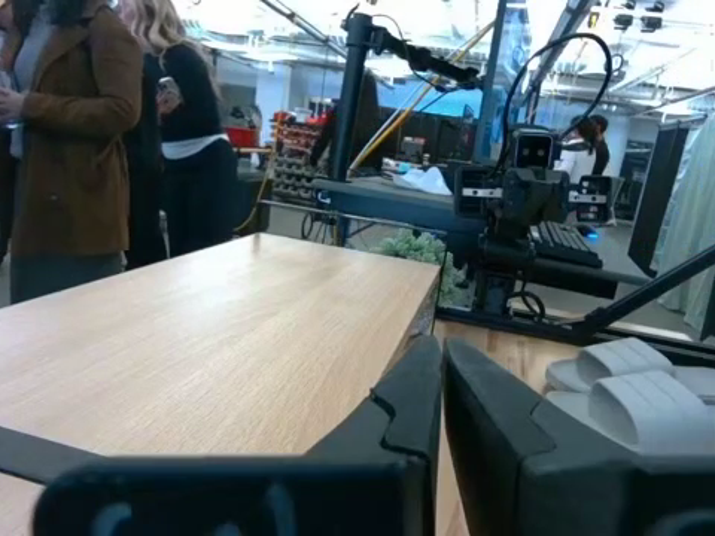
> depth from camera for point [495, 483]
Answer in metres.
0.066 m
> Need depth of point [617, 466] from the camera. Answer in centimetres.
3.5 cm
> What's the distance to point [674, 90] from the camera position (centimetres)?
329.5 cm
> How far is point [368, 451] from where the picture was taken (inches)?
2.3 in
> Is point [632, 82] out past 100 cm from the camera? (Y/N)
Y
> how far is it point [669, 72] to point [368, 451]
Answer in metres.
4.177 m
